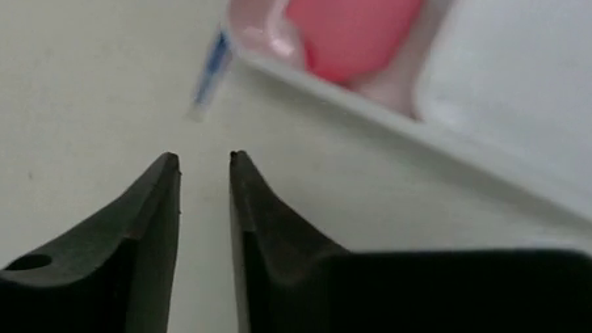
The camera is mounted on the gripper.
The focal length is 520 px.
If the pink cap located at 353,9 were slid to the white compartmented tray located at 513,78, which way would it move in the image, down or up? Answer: Down.
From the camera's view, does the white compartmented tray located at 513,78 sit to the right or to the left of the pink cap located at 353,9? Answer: Right.
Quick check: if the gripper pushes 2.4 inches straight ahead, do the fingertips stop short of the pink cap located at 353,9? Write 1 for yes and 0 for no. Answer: 0
